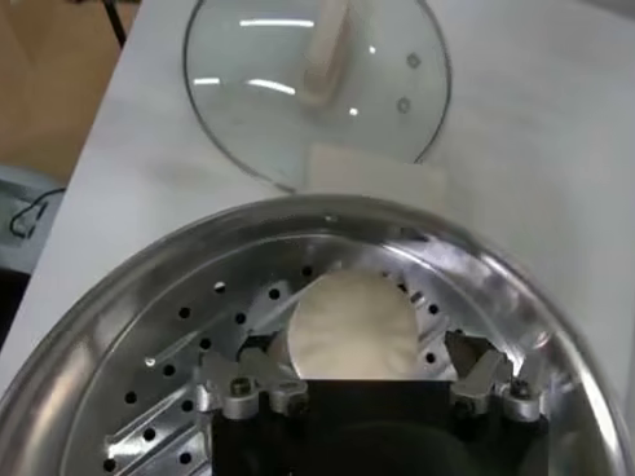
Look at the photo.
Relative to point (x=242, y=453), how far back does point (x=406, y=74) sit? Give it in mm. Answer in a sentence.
Point (x=406, y=74) is farther by 320mm.
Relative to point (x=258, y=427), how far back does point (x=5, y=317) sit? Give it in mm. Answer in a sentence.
Point (x=5, y=317) is farther by 661mm.
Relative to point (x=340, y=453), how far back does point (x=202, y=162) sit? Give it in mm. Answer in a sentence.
Point (x=202, y=162) is farther by 302mm.
